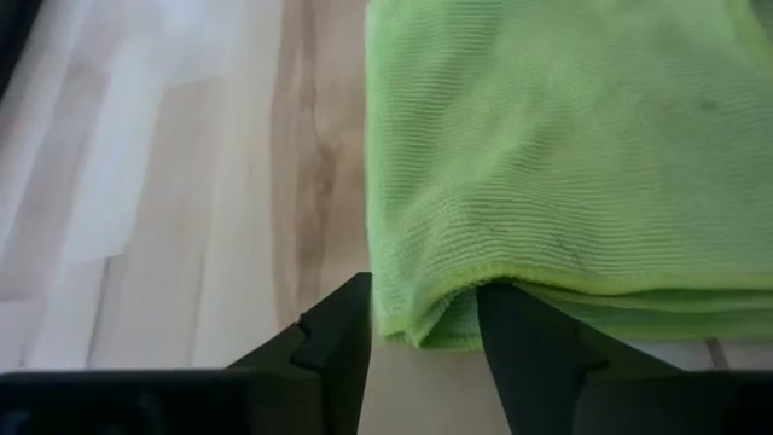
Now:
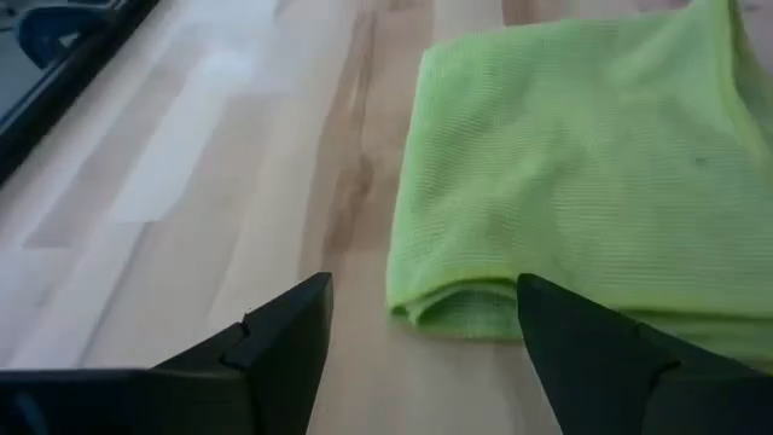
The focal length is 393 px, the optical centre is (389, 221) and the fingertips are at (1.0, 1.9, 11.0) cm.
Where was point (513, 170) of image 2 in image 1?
[492, 143]
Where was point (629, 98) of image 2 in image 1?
[617, 29]
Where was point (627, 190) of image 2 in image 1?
[627, 150]
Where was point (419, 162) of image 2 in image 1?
[385, 149]
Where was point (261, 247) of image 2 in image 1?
[231, 270]
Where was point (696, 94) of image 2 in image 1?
[697, 14]
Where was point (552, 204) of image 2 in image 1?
[543, 180]
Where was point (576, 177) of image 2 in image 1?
[566, 142]
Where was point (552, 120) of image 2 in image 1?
[529, 72]
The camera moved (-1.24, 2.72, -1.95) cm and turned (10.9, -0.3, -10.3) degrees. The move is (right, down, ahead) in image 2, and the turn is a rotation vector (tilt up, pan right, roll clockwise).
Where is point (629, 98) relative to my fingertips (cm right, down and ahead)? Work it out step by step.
In image 1: (617, 29)
Lens distortion: small
Corrected for the turn = (617, 29) rotated by (-10.9, 0.3, 10.3) degrees = (628, 154)
Shift in y = 154 - 98 = 56 px
Pixels from centre = 154 - 221 = -67 px
Depth = (focal length * move down - pixels from centre * move ahead) / shift = (393 * 2.72 - (-67) * (-1.95)) / 56 = (1068.96 - 130.65) / 56 = 938.31 / 56 = 16.8 cm
Right of the camera = (x - centre x) * depth / focal length = (629 - 389) * 16.8 / 393 = 10.3 cm
Down from the camera = (y - centre y) * depth / focal length = (98 - 221) * 16.8 / 393 = -5.3 cm
Offset = (right, down, depth) - fingertips = (10.3, -5.3, 16.8) - (1.0, 1.9, 11.0) = (9.3, -7.2, 5.8) cm
Would closing now pinch that exact spot? no
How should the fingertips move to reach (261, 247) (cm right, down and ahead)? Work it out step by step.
In image 1: (231, 270)
Lens distortion: small
Corrected for the turn = (231, 270) rotated by (-10.9, 0.3, 10.3) degrees = (214, 318)
Shift in y = 318 - 247 = 71 px
Pixels from centre = 318 - 221 = 97 px
Depth = (focal length * move down - pixels from centre * move ahead) / shift = (393 * 2.72 - 97 * (-1.95)) / 71 = (1068.96 - (-189.15)) / 71 = 1258.11 / 71 = 17.7 cm
Right of the camera = (x - centre x) * depth / focal length = (261 - 389) * 17.7 / 393 = -5.8 cm
Down from the camera = (y - centre y) * depth / focal length = (247 - 221) * 17.7 / 393 = 1.2 cm
Offset = (right, down, depth) - fingertips = (-5.8, 1.2, 17.7) - (1.0, 1.9, 11.0) = (-6.8, -0.7, 6.7) cm
Would closing now pinch that exact spot? no
